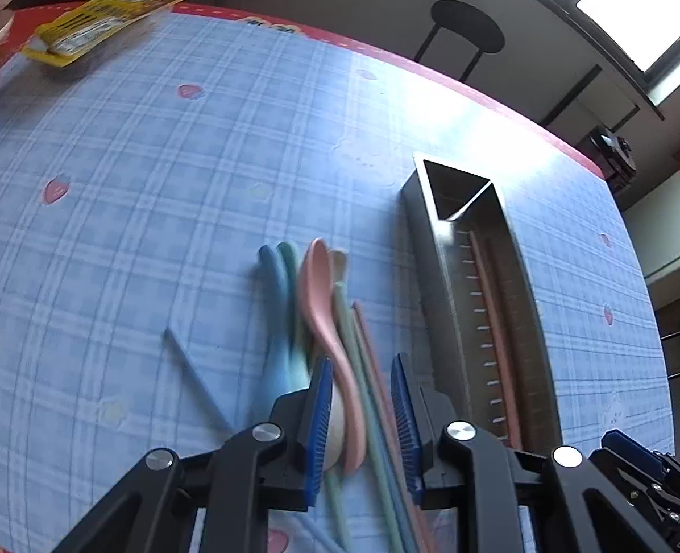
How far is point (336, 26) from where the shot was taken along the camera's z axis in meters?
0.97

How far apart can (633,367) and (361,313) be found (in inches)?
16.10

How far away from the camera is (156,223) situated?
224 millimetres

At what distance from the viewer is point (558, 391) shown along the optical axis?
279 mm

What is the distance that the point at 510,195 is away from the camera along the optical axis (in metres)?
0.38

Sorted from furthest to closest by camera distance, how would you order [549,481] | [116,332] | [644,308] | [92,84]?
[644,308] > [92,84] > [116,332] > [549,481]

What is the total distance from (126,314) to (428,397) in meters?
0.19

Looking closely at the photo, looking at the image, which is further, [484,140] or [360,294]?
[484,140]

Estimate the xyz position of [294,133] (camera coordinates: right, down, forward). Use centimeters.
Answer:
(-4.4, -13.2, 30.6)

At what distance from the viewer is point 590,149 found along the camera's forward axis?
103.8 centimetres

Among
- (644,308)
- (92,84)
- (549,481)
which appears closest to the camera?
(549,481)

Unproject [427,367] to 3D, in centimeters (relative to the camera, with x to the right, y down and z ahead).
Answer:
(6.4, 6.7, 24.7)

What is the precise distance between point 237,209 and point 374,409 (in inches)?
6.81

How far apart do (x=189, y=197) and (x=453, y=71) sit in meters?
1.21

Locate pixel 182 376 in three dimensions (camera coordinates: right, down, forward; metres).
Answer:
(-0.096, 0.059, 0.190)

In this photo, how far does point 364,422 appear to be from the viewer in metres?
0.21

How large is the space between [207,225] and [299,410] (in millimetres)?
184

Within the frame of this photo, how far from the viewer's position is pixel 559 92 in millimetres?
1101

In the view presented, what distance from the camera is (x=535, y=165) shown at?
451 mm

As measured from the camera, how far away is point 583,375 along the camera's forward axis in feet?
0.99

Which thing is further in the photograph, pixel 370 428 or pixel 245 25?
pixel 245 25

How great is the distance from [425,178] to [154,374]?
0.805 ft
